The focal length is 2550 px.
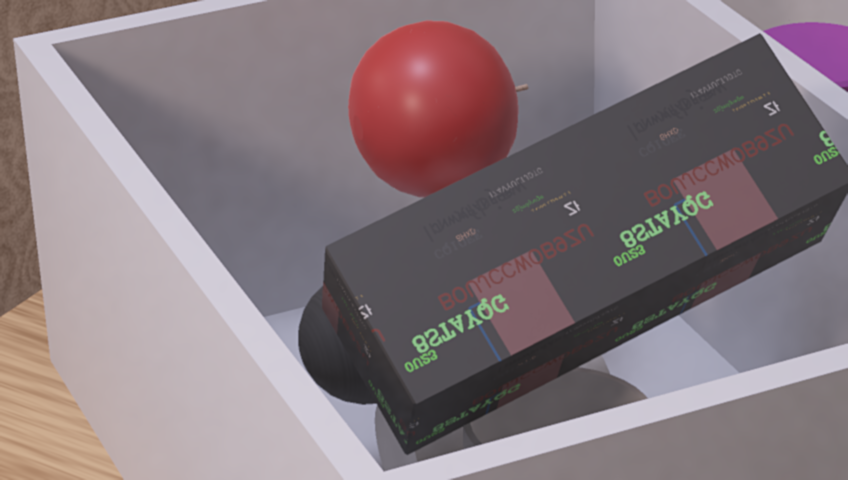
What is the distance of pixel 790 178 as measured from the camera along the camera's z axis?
3.218ft

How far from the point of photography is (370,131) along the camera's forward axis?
1.10 meters

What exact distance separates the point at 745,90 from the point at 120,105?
314 mm

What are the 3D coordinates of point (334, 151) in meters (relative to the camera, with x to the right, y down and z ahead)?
(-0.043, -0.043, 1.223)

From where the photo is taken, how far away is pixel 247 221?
1220 mm

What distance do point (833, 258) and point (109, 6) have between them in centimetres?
58.3

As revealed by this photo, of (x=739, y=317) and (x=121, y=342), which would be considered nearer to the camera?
(x=121, y=342)

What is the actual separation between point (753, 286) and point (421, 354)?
0.865 ft

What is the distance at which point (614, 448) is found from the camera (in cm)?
85.7

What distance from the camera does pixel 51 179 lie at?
1.13m

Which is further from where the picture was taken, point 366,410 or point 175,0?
point 175,0

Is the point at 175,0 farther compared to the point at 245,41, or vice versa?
the point at 175,0

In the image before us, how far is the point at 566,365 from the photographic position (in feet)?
3.30

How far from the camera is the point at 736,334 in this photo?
46.75 inches

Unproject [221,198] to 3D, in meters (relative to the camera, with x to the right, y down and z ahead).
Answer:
(-0.096, -0.020, 1.209)

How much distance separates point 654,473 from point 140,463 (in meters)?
0.30

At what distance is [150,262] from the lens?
1004 mm

